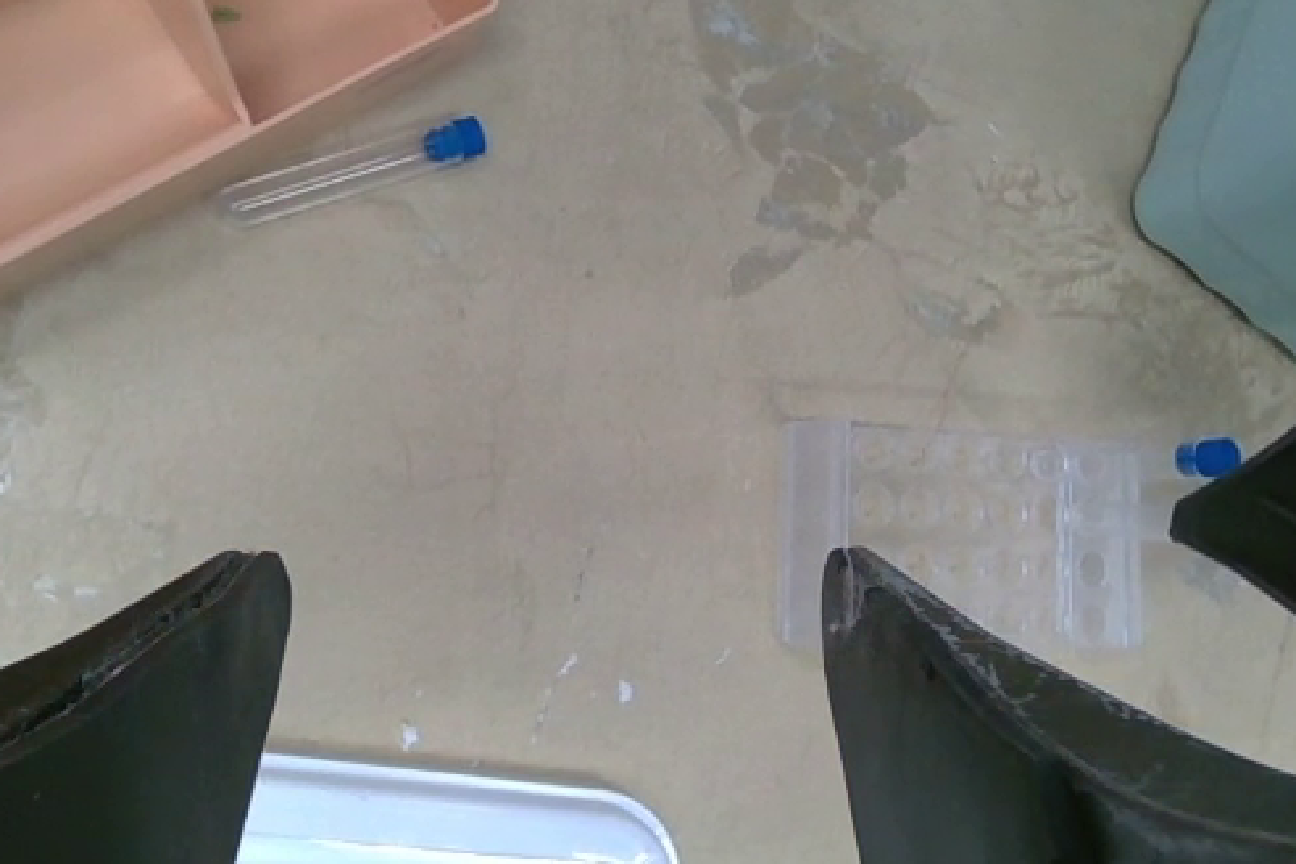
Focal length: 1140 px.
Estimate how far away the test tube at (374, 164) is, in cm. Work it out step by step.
Physical size ~ 8.1 cm
Endpoints: (227, 207), (483, 133)
Size in pixels = sqrt((483 - 227)**2 + (207 - 133)**2) = 266 px
Depth = focal length * physical size / size in pixels = 1140 * 8.1 / 266 = 34.7 cm
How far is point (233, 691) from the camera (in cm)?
12.6
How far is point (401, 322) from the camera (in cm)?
35.0
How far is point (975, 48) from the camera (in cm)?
44.9
